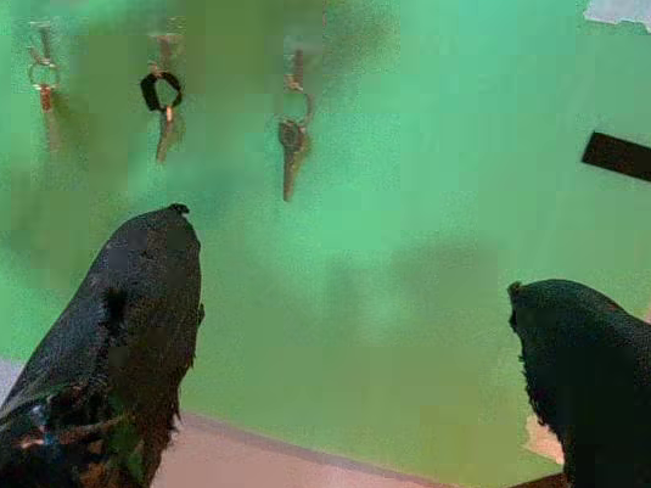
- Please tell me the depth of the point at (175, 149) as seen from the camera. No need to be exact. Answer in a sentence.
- It's 315 mm away.
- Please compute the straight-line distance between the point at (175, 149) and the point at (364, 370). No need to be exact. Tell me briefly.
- roughly 201 mm
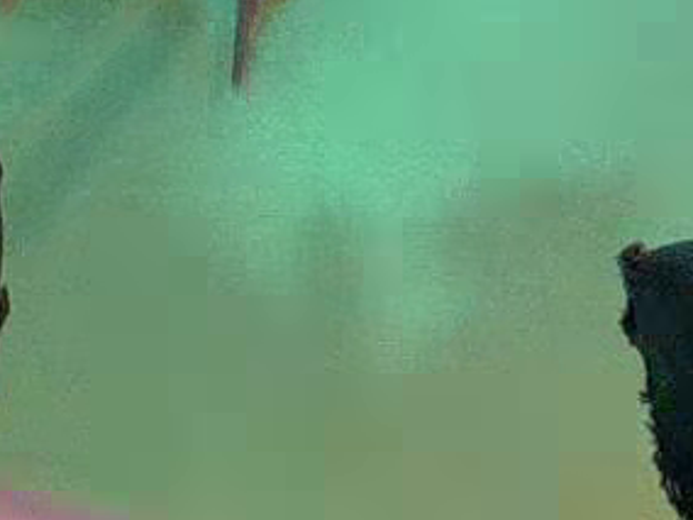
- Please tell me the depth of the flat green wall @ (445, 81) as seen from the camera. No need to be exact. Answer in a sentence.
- It's 307 mm away.
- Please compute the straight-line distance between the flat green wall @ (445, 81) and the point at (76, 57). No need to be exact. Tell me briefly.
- roughly 126 mm
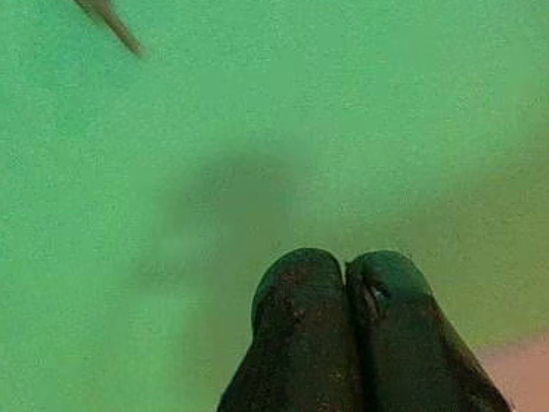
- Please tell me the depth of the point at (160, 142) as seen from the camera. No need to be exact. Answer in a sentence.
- It's 271 mm away.
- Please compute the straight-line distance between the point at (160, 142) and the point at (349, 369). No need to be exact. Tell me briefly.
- roughly 216 mm
